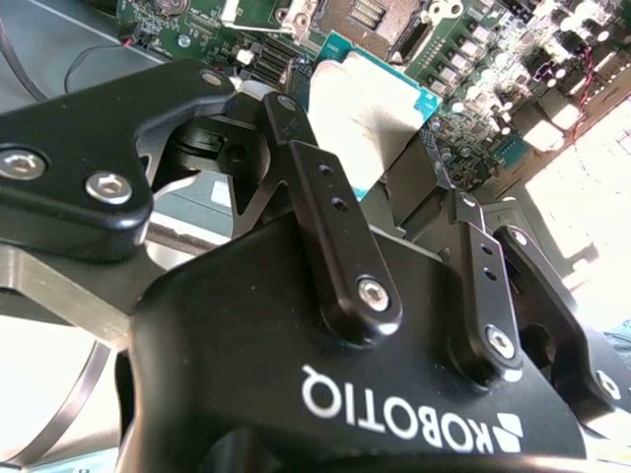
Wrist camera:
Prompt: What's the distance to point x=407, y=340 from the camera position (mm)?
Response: Its depth is about 66 millimeters.

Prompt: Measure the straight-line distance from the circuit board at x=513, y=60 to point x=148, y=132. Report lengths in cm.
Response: I'd say 27.5 centimeters.

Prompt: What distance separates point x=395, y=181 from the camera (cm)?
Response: It's 13.9 centimeters away.

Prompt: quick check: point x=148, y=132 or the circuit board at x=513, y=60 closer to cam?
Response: Point x=148, y=132 is closer to the camera.

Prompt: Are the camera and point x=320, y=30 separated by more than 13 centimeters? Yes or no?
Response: yes

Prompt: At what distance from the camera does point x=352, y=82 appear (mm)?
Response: 125 millimeters.

